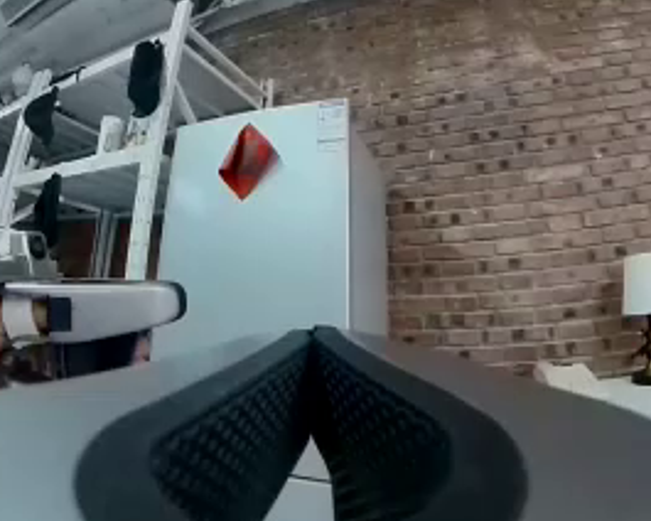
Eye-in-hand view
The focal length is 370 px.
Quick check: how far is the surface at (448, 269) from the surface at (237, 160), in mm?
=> 821
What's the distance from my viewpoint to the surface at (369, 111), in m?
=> 1.446
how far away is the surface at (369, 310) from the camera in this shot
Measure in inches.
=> 39.0
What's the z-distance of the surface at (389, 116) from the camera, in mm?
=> 1412
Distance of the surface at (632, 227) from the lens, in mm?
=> 1061
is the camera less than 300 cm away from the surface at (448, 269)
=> Yes
